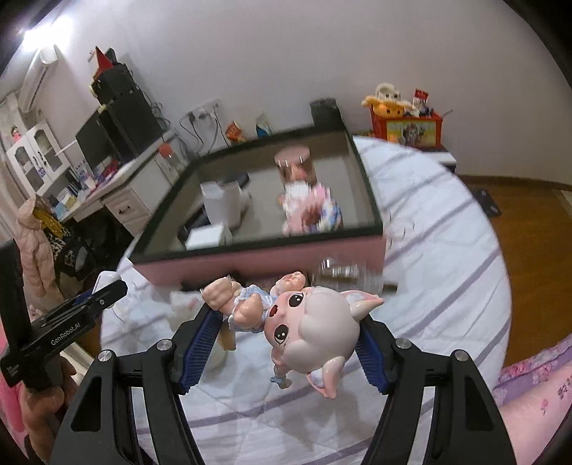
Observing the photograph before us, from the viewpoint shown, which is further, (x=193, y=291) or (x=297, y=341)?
(x=193, y=291)

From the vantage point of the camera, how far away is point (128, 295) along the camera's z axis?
25.8 centimetres

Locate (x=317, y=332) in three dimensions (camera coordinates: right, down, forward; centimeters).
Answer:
(1.3, 3.1, 7.5)

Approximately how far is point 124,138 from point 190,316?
118.4 cm

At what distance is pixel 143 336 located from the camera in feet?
0.676

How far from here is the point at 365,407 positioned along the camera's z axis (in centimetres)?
11.3

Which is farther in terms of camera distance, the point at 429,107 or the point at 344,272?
the point at 429,107

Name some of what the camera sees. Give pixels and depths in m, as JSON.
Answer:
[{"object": "white holder", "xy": [222, 205], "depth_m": 0.249}, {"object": "pink block model", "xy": [315, 211], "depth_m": 0.208}, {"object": "copper cup", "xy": [293, 161], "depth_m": 0.244}, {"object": "pig doll", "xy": [307, 329], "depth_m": 0.076}, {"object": "box", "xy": [272, 267], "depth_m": 0.191}]

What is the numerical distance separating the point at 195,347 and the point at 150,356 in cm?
1.8

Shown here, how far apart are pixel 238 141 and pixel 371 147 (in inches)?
36.88

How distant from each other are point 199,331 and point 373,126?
1147 millimetres

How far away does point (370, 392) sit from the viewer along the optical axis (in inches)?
4.72

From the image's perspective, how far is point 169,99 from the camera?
97.7cm

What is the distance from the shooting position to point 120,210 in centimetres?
96.0

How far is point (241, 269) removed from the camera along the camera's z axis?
0.654 feet

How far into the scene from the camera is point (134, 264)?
227 mm

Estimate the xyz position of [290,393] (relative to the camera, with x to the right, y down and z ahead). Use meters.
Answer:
(0.006, 0.110, 0.136)

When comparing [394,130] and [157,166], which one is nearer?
[394,130]
